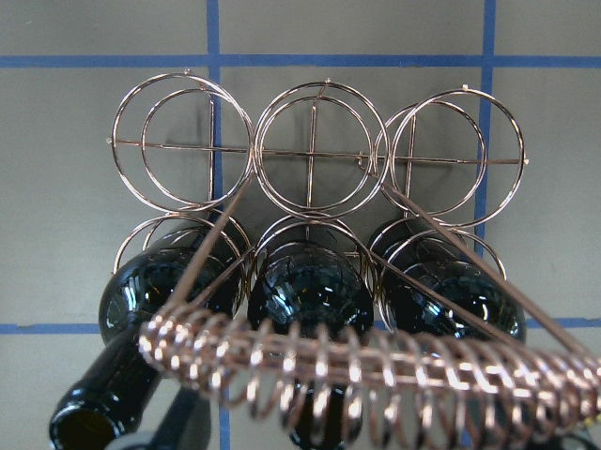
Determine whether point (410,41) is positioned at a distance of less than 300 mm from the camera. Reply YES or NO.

NO

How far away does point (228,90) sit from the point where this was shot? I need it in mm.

Around 374 mm

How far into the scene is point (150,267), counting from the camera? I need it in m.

Around 0.223 m

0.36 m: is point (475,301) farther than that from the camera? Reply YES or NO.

NO

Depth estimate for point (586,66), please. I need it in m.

Around 0.378 m

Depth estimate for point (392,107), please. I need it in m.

Around 0.379 m

